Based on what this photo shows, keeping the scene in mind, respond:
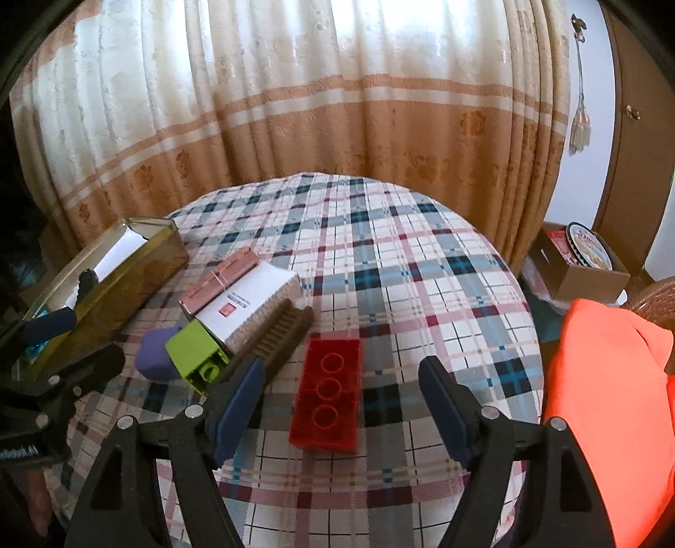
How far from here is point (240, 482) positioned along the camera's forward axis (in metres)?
0.10

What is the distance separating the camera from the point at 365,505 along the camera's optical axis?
9.0 centimetres

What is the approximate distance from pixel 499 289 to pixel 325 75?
0.51m

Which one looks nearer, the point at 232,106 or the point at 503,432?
the point at 503,432

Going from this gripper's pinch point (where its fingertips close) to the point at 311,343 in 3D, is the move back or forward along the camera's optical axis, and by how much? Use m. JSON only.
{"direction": "forward", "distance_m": 0.019}

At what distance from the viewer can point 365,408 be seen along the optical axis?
0.13 meters

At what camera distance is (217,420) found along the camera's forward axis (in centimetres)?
6.7

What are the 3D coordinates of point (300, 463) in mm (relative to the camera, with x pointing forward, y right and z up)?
(113, -21, -90)

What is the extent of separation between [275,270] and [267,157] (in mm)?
480

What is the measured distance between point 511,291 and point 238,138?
0.63m

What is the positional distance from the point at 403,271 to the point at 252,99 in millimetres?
542

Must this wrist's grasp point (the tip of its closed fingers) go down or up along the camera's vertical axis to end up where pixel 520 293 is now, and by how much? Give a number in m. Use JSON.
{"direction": "up", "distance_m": 0.034}

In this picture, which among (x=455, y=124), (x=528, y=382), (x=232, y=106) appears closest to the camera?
(x=528, y=382)

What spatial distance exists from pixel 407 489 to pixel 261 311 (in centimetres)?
14.1

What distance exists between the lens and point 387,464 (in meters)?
0.10

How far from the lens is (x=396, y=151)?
21.83 inches

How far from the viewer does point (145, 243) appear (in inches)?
8.29

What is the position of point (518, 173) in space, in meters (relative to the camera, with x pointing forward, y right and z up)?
(0.512, 0.469, 0.309)

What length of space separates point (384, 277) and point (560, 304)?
77.5cm

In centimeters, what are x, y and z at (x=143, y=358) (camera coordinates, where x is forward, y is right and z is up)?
(15.1, -15.1, -5.2)

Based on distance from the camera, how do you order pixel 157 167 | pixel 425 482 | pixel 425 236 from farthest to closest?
pixel 157 167
pixel 425 236
pixel 425 482

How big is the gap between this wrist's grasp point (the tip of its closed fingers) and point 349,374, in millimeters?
10

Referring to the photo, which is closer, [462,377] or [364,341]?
[462,377]

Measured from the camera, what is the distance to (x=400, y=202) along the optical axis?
0.30 meters

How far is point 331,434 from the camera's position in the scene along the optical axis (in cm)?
10.9

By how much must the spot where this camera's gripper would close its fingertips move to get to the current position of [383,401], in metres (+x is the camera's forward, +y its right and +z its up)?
(0.004, 0.023, -0.025)

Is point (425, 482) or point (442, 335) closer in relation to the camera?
point (425, 482)
